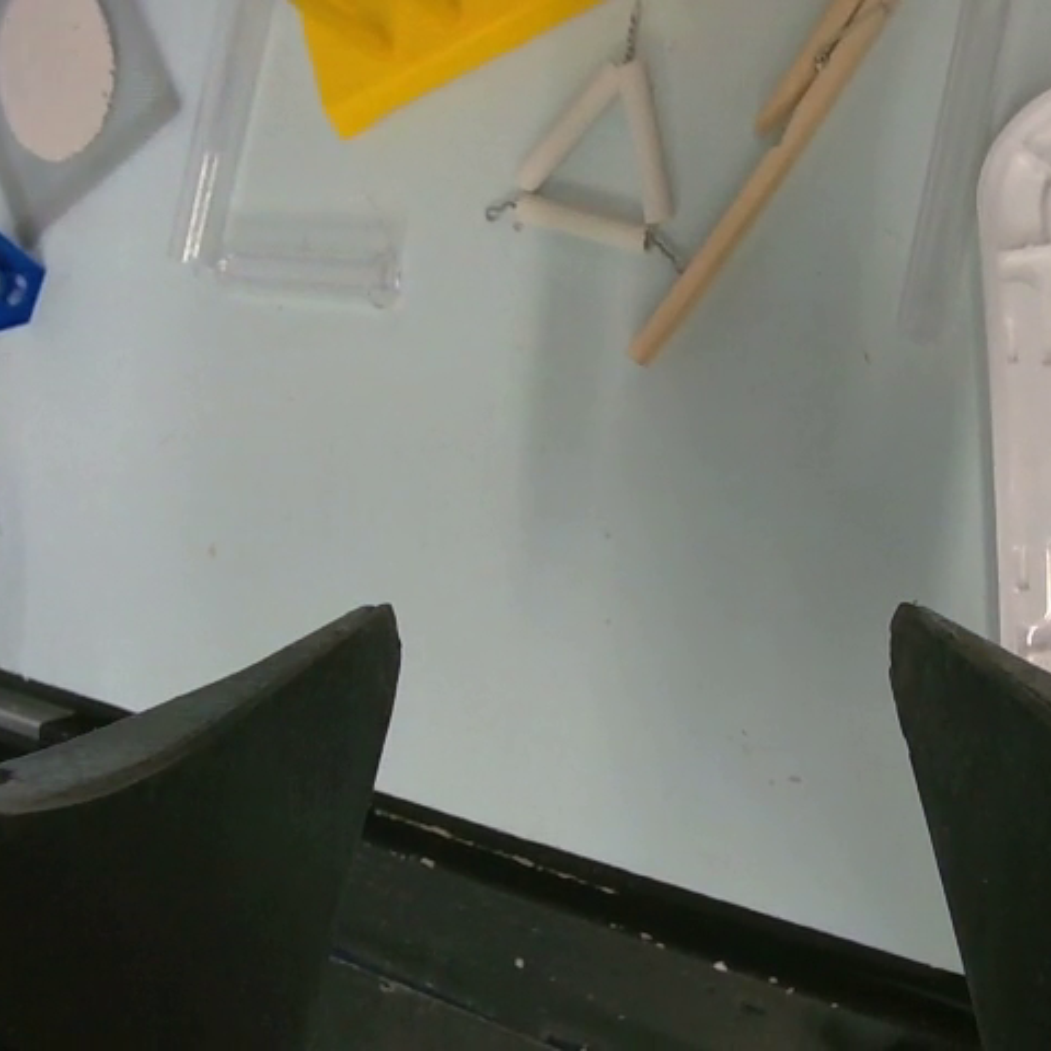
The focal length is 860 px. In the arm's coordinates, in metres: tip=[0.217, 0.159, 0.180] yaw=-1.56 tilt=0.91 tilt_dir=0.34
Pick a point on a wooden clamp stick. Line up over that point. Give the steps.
Wooden clamp stick: pixel (859, 38)
Going straight down, the gripper lands at: (824, 558)
Gap right in the image ≈ 0.014 m
Gap up in the image ≈ 0.169 m
Image right, in the arm's axes = (cos(yaw), sin(yaw)) = (cos(-1.56), sin(-1.56)) = (0.011, -1.000)
Image up, in the arm's axes = (-sin(yaw), cos(yaw)) = (1.000, 0.011)
Move = gap right × image right + gap up × image up = 0.014 × (0.011, -1.000) + 0.169 × (1.000, 0.011) = (0.169, -0.012) m
Goal = tip + move = (0.217, 0.159) + (0.169, -0.012) = (0.386, 0.147) m
Length of the move = √(0.169² + (-0.012)²) = 0.169 m
Lined up to begin with (within 0.02 m)? 0.169 ≥ 0.02, so no
